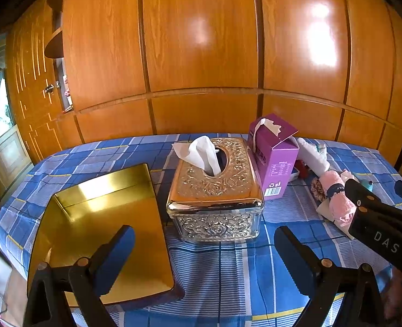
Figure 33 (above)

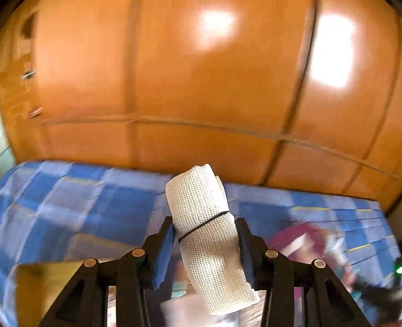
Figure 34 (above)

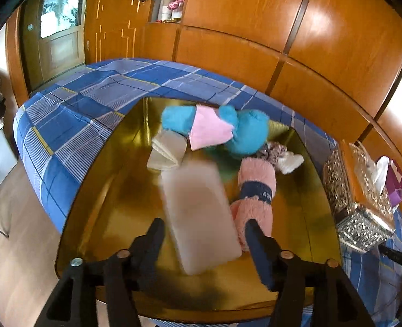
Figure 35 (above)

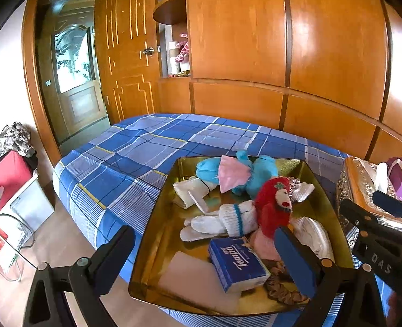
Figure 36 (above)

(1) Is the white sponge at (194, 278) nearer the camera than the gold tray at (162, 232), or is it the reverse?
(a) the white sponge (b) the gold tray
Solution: (a) the white sponge
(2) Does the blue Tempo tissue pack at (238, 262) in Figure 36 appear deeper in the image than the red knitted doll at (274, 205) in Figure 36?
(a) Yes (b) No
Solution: (b) No
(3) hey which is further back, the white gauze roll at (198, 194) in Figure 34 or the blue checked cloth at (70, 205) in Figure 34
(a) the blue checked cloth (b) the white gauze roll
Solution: (a) the blue checked cloth
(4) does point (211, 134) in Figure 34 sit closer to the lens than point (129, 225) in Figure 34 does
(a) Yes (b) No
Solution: (b) No
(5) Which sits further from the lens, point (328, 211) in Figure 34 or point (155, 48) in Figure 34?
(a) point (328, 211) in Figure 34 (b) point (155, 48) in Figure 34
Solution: (a) point (328, 211) in Figure 34
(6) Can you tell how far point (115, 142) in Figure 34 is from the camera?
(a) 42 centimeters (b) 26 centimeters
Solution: (a) 42 centimeters
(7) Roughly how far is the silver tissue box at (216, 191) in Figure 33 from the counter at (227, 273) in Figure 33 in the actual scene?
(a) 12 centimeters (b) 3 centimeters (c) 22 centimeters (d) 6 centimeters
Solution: (a) 12 centimeters
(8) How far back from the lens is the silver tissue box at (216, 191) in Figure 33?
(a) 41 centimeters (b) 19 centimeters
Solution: (b) 19 centimeters
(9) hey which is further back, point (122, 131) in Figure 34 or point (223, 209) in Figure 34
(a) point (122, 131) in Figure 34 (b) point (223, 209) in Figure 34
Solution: (a) point (122, 131) in Figure 34
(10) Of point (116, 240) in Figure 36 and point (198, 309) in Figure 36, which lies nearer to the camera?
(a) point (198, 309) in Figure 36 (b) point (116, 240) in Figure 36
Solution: (b) point (116, 240) in Figure 36
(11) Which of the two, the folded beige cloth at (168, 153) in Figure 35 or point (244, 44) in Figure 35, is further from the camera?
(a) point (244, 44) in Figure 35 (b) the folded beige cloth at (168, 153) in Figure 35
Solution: (a) point (244, 44) in Figure 35
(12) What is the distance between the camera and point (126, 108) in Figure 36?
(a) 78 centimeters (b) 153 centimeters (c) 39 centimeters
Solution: (b) 153 centimeters
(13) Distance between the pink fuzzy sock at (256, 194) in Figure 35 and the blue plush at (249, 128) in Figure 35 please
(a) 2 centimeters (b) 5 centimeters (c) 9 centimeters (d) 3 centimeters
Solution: (c) 9 centimeters
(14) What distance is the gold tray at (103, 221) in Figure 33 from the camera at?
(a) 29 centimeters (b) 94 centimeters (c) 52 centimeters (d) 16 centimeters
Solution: (a) 29 centimeters
